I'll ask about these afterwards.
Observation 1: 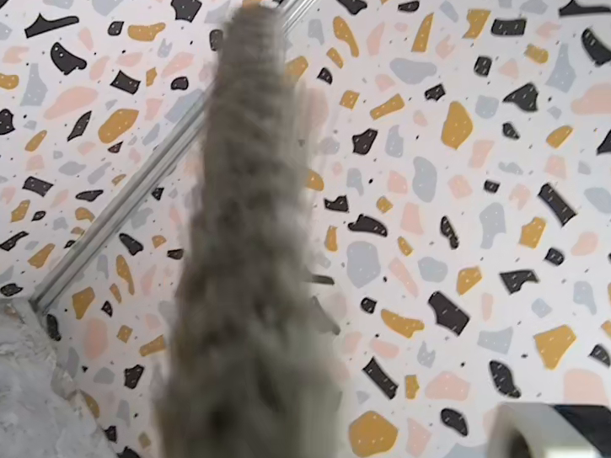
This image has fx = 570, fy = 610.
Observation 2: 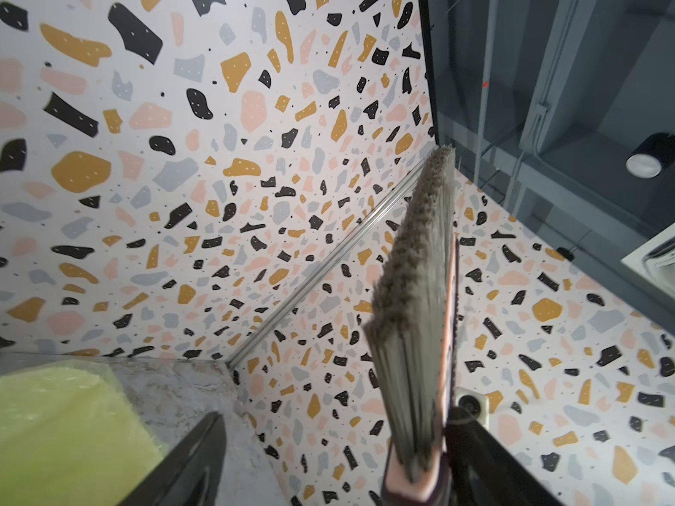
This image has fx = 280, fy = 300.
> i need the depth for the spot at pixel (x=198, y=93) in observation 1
roughly 0.864 m
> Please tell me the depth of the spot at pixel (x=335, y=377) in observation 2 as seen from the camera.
roughly 0.829 m
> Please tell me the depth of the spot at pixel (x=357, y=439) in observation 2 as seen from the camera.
roughly 0.757 m
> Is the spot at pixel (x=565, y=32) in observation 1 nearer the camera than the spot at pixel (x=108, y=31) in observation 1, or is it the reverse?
the spot at pixel (x=108, y=31) in observation 1
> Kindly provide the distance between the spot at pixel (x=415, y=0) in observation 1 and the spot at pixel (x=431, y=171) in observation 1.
roughly 0.237 m
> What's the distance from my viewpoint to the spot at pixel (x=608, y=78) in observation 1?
roughly 0.784 m
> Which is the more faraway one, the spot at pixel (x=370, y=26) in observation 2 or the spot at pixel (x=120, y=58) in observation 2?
the spot at pixel (x=370, y=26) in observation 2
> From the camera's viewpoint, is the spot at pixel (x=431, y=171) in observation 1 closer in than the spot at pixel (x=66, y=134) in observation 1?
no
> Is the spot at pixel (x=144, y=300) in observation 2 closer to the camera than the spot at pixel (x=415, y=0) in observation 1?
yes
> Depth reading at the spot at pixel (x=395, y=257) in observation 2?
roughly 0.079 m
